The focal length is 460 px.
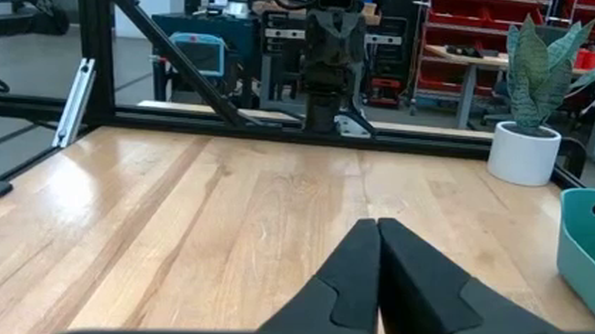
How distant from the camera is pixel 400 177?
633 millimetres

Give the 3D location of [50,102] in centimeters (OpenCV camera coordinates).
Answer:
(-41.6, -10.9, 79.7)

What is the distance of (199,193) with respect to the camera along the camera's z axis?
0.55m

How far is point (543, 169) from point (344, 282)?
65.9 centimetres

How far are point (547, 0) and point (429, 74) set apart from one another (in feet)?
3.82

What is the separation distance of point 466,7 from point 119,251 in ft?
14.01

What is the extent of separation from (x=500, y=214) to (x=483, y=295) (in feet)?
1.74

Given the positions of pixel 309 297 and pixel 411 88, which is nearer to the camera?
pixel 309 297

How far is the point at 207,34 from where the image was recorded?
254.5 cm

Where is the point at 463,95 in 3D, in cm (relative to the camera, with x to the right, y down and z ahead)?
(120.4, -51.8, 322.8)

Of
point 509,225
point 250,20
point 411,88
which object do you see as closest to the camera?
point 509,225

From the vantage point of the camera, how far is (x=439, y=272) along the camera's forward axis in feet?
0.24

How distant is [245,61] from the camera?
275.2 cm

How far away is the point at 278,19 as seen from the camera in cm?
61.6

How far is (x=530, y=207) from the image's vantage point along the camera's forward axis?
0.57 m

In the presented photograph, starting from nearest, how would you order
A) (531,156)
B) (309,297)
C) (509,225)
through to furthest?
1. (309,297)
2. (509,225)
3. (531,156)

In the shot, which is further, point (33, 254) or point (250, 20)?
point (250, 20)

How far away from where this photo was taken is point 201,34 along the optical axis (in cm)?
252.5

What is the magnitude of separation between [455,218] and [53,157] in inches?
20.38

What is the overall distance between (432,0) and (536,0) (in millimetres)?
883

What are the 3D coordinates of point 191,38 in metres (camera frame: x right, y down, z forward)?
(-0.560, -0.686, 2.475)

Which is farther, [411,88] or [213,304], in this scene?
[411,88]

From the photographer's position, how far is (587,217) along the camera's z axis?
0.42 meters
